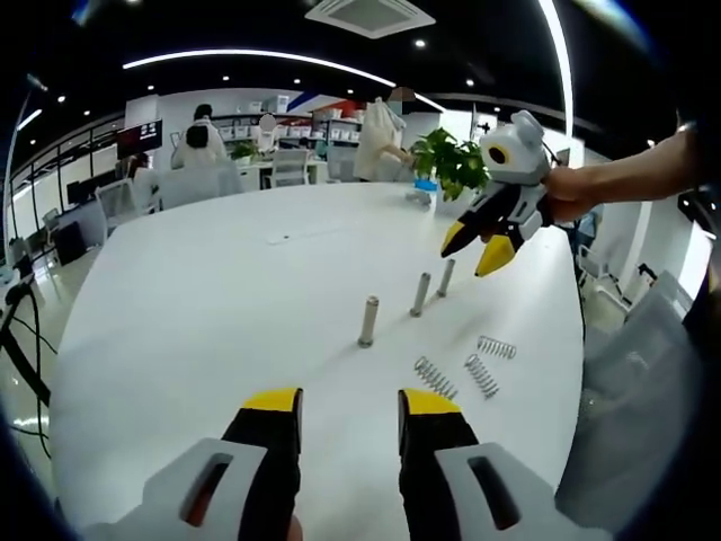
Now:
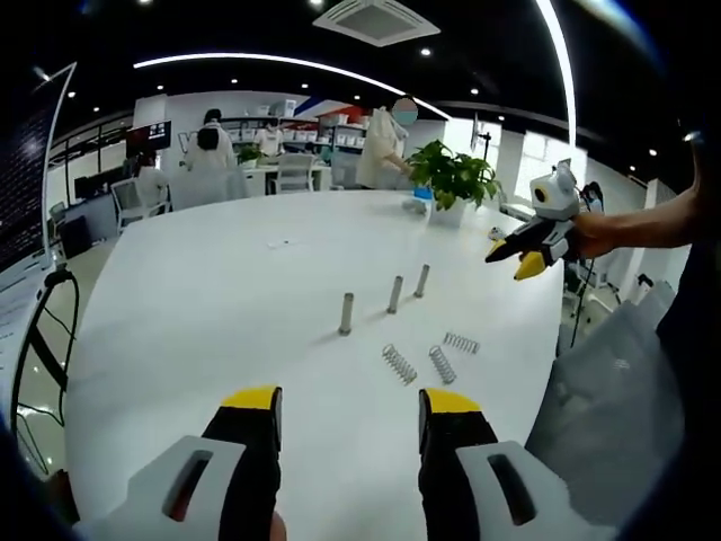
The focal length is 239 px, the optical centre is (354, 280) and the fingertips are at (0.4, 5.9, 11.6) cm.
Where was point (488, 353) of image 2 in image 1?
[523, 356]
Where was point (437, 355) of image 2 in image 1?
[474, 364]
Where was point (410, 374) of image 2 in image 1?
[449, 390]
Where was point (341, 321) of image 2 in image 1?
[362, 331]
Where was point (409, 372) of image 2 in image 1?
[447, 388]
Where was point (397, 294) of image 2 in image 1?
[423, 295]
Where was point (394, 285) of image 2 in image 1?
[420, 284]
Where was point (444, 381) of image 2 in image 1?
[485, 394]
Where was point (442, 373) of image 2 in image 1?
[482, 385]
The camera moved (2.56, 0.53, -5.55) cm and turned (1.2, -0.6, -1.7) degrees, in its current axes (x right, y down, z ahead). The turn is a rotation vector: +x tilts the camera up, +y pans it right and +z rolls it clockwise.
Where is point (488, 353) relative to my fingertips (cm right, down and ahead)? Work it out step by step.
In image 1: (523, 356)
Lens distortion: too large to triangulate
Depth ≈ 28.9 cm
Right of the camera ≈ 19.0 cm
Down from the camera ≈ 10.3 cm
Offset = (right, down, depth) - fingertips = (19.0, 10.3, 28.9) - (0.4, 5.9, 11.6) = (18.6, 4.4, 17.3) cm
Between the fingers? no
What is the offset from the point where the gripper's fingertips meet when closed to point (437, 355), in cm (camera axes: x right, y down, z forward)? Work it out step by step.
In image 1: (474, 364)
Lens distortion: too large to triangulate
Depth ≈ 28.0 cm
Right of the camera ≈ 10.6 cm
Down from the camera ≈ 9.6 cm
Offset = (right, down, depth) - fingertips = (10.6, 9.6, 28.0) - (0.4, 5.9, 11.6) = (10.2, 3.7, 16.4) cm
Between the fingers? no
